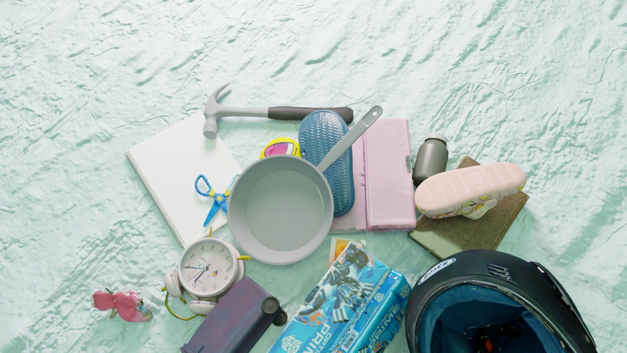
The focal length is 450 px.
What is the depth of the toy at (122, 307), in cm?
78.3
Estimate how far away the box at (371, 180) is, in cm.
87.2
